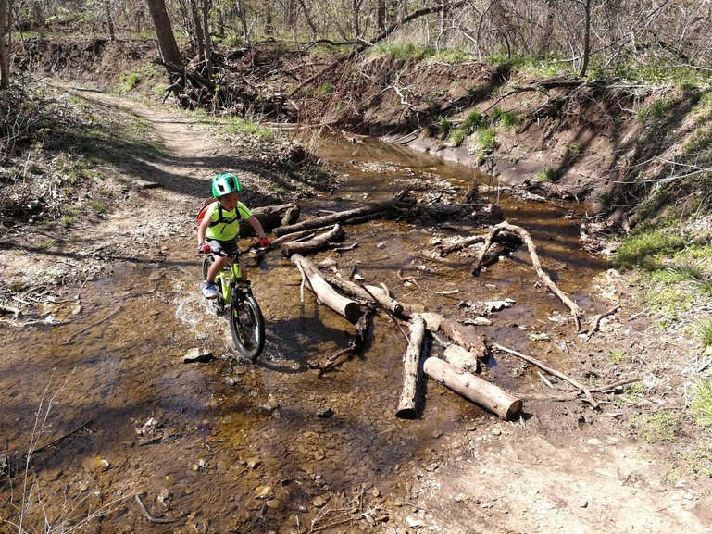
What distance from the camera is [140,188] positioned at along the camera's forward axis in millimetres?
11611

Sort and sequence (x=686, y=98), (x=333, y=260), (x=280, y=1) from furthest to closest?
(x=280, y=1), (x=686, y=98), (x=333, y=260)

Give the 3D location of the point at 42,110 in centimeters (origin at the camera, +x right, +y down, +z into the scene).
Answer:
(-816, -407, 1286)

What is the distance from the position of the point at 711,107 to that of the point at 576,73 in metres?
5.02

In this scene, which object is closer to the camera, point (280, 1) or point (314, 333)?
point (314, 333)

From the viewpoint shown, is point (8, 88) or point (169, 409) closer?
point (169, 409)

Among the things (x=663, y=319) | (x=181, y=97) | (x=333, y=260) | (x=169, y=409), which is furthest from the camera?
(x=181, y=97)

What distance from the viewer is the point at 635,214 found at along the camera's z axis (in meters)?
9.92

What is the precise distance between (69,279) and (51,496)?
4.62 metres

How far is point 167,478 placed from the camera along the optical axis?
4497 millimetres

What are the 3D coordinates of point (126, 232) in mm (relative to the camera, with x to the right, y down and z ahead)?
(-4601, -686, 9900)

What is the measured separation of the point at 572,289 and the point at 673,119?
5.70 metres

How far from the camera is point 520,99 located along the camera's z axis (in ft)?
50.5

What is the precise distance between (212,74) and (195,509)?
1992 centimetres

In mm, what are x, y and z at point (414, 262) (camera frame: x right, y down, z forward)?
(1085, -85, 9179)

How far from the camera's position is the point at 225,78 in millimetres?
20871

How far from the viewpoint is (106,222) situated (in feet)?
33.3

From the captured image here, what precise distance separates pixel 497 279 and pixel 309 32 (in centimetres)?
2330

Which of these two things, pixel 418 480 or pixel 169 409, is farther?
pixel 169 409

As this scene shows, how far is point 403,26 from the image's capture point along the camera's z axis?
21.3 m

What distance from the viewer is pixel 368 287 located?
311 inches

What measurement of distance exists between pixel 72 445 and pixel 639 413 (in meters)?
5.76

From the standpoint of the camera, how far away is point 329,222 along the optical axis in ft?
34.8
